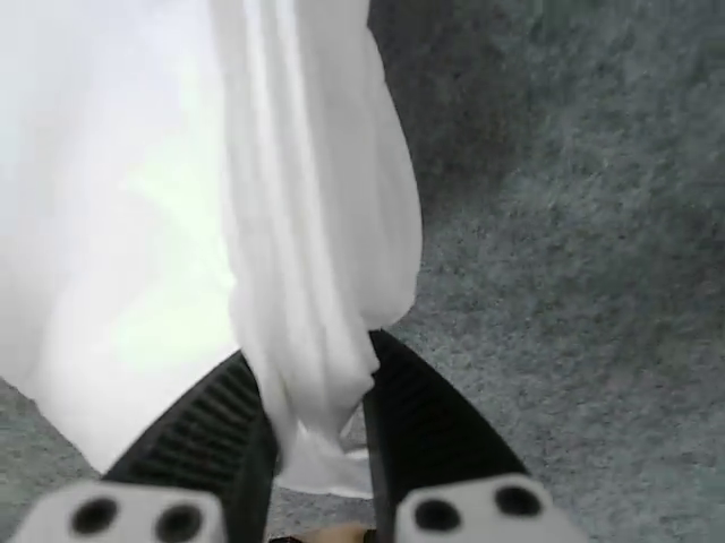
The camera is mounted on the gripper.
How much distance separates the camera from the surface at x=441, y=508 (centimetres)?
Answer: 7.5 centimetres
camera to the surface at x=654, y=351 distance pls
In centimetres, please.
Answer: 17.4 centimetres
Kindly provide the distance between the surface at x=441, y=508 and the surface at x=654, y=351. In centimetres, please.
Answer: 13.2 centimetres
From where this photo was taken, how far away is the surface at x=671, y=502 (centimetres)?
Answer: 22.9 centimetres
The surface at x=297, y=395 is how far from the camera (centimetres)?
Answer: 11.6 centimetres
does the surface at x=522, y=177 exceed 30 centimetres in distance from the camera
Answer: No
